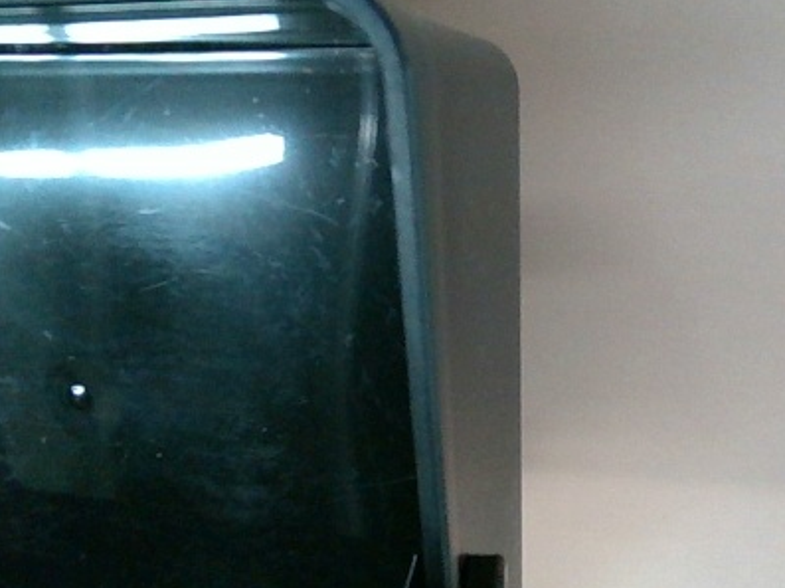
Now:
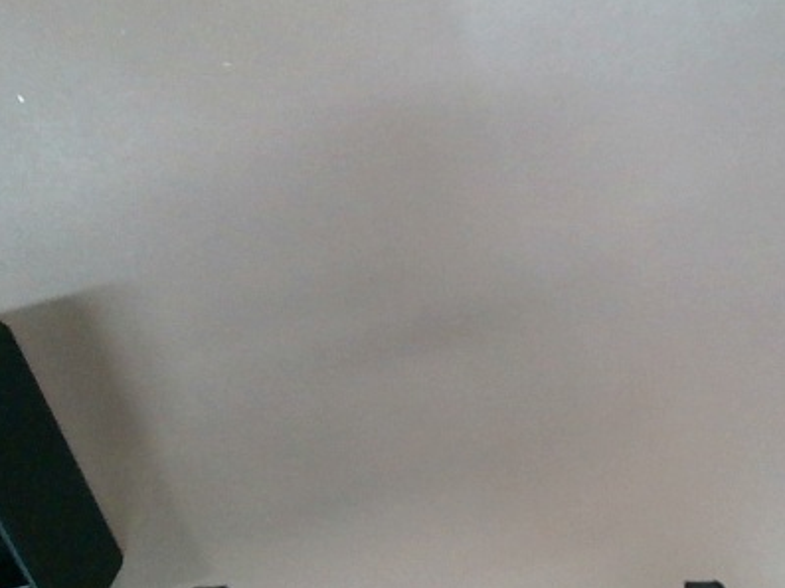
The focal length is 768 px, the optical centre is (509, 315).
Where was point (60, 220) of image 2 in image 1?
out of view
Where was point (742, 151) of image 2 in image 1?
[592, 96]
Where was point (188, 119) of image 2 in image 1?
out of view
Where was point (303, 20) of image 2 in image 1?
out of view
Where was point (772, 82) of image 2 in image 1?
out of view
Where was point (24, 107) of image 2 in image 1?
out of view
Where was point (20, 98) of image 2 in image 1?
out of view
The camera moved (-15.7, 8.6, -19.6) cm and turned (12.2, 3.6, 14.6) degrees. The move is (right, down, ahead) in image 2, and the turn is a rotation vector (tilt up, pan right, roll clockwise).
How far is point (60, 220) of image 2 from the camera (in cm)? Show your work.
Match in image 1: out of view, so can't triangulate
Estimated depth ~ 52.4 cm
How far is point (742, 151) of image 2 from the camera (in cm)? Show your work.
Match in image 1: (592, 96)
Lens distortion: small
Without the rotation = (592, 96) rotated by (-12.2, -3.6, -14.6) degrees = (506, 257)
Parallax in x = 506 - 742 = -236 px
Pixels from centre = 506 - 509 = -3 px
Depth = (focal length * move right - pixels from centre * move ahead) / parallax = (768 * (-15.7) - (-3) * (-19.6)) / (-236) = (-12057.6 - 58.8) / (-236) = -12116.4 / (-236) = 51.3 cm
